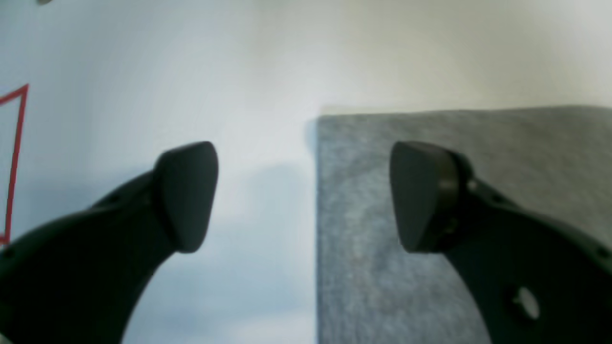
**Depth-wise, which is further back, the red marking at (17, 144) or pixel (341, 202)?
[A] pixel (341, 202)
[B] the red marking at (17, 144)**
[B]

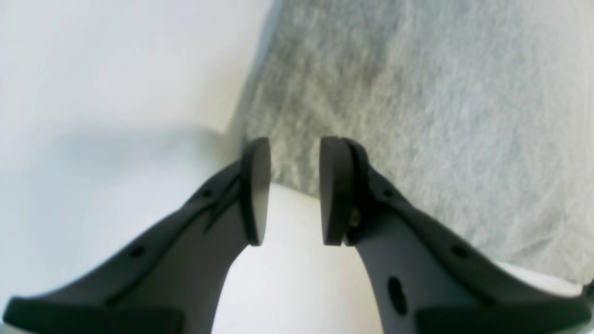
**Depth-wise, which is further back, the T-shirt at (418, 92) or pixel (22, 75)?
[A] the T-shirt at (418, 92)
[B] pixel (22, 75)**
[A]

